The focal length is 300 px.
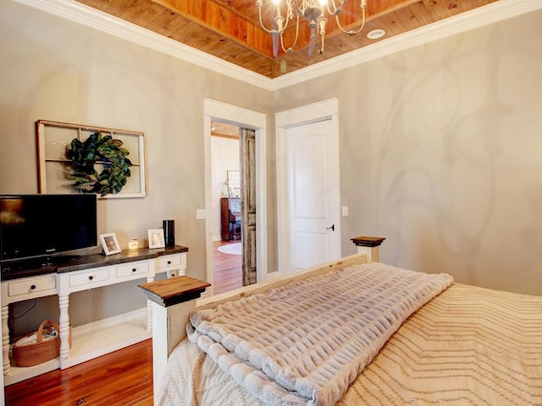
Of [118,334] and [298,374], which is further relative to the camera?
[118,334]

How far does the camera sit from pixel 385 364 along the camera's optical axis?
98 centimetres

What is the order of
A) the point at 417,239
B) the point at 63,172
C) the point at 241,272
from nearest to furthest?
the point at 63,172, the point at 417,239, the point at 241,272

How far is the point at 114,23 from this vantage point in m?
2.68

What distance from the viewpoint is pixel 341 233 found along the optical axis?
3502 mm

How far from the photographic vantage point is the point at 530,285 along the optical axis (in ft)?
7.93

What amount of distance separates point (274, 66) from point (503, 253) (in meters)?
3.14

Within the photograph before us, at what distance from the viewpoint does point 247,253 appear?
166 inches

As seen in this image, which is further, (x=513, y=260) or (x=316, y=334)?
(x=513, y=260)

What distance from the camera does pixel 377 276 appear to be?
5.74 feet

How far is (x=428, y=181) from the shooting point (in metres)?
2.88

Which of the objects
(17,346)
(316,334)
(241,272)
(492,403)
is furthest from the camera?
(241,272)

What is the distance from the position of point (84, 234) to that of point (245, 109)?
2.38m

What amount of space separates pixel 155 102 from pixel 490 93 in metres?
3.09

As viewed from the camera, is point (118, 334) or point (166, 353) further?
point (118, 334)

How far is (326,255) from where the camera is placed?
146 inches

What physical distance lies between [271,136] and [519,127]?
2708 millimetres

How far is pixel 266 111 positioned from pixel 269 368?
3.71 meters

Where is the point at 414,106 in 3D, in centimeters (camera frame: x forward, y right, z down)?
(295, 142, -96)

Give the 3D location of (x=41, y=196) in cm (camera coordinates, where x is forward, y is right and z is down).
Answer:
(216, -166, -5)

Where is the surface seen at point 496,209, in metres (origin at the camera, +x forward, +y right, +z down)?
(2.53, 1.92, 0.05)

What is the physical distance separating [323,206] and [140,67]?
2.51 meters

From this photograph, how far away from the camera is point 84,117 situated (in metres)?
2.56
